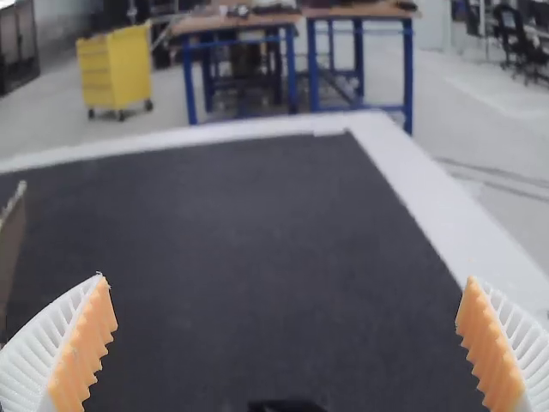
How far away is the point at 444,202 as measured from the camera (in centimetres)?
67.1

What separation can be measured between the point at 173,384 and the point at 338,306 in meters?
0.182

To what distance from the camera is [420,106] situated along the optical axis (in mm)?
3582

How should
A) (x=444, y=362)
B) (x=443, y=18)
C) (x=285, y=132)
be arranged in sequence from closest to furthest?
(x=444, y=362) → (x=285, y=132) → (x=443, y=18)

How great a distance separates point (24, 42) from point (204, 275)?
7119 millimetres

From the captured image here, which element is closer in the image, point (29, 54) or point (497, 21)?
point (497, 21)

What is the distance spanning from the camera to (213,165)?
2.806 ft

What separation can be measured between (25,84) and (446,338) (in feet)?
23.755

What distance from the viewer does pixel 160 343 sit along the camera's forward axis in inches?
16.70

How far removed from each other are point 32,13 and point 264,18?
5.529 metres

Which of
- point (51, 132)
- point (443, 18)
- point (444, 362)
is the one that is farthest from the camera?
point (443, 18)

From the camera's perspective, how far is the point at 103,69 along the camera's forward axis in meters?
3.651

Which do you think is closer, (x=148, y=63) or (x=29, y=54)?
(x=148, y=63)

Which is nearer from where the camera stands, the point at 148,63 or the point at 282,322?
the point at 282,322

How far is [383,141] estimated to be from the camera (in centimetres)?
94.3

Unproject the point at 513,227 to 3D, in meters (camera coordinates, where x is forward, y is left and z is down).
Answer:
(1.874, -1.036, 0.051)

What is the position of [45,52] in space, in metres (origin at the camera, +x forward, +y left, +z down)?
(6.238, 3.767, -2.628)

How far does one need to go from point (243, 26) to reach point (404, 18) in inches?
35.40

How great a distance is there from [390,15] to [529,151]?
1.300 meters

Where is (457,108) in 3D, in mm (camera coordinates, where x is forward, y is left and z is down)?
(3529, -1441, -881)

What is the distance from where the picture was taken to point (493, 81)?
14.154 feet

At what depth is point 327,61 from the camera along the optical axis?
4.598 metres

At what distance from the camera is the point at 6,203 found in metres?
0.769
